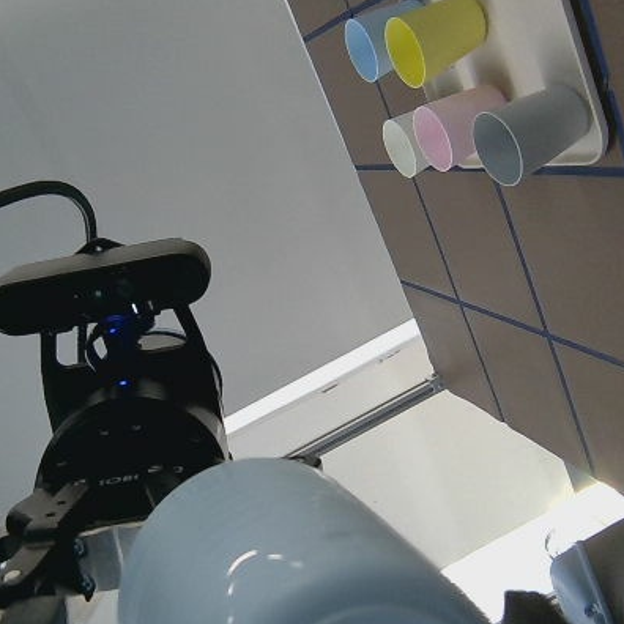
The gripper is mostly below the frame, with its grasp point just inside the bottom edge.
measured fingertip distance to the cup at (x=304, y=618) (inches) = 1.3
